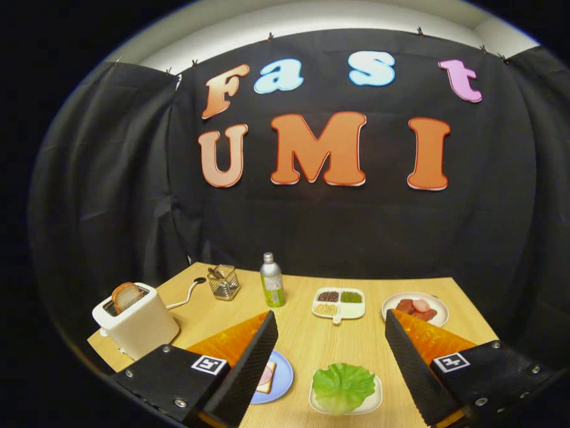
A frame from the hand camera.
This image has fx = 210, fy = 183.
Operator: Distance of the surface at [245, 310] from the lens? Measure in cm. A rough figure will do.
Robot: about 60 centimeters
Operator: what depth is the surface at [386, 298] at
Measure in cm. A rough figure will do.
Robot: about 57 centimeters
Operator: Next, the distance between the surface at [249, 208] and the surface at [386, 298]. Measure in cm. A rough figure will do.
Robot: about 70 centimeters
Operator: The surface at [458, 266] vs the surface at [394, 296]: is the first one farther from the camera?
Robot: yes
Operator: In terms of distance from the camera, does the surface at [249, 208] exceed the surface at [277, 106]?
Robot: yes
